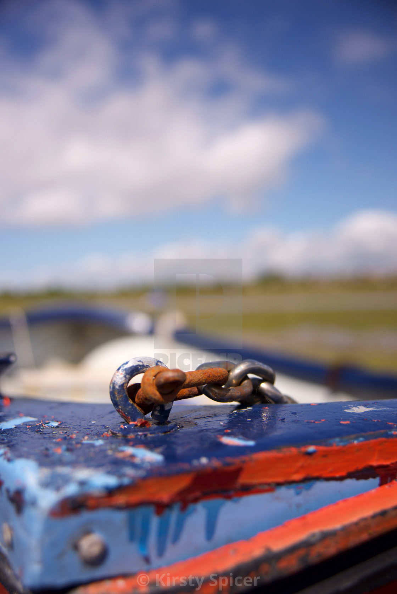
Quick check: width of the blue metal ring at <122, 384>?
1.8 in
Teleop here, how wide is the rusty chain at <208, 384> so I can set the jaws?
1.0 in
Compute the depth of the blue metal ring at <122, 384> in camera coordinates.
14.1 in
